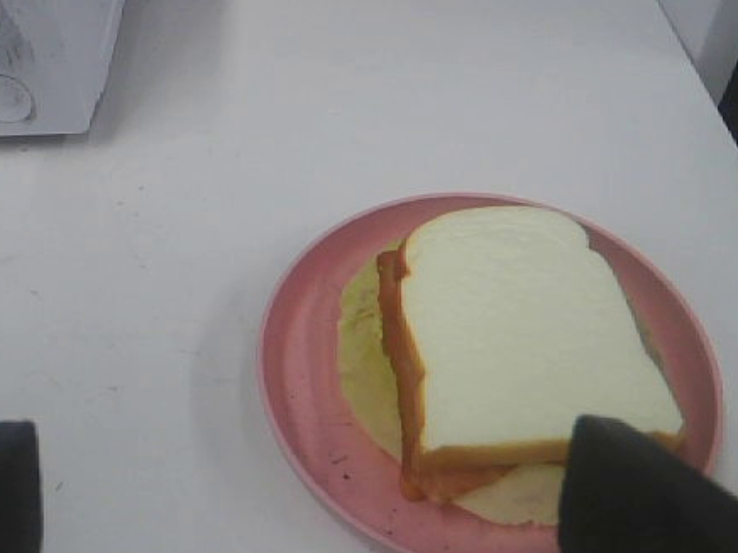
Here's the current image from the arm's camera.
Query: From this vantage point, how far off is the round pink plate seen at (310, 377) (inches)?
Result: Looks like 16 inches.
Query: Is point (567, 2) at less than 10 inches from the camera?
Result: No.
Query: Tell me whether the sandwich seen at (530, 335) is closer to the camera than point (591, 516).
Result: No.
Query: Check if point (249, 82) is closer to camera than point (346, 278).
Result: No.
Query: Which is nearer to us in this shot, point (633, 251) or point (253, 100)?
Result: The nearer one is point (633, 251).
Query: How far is the sandwich seen at (530, 335) from point (346, 278) (inches)?
Result: Somewhere around 4 inches.
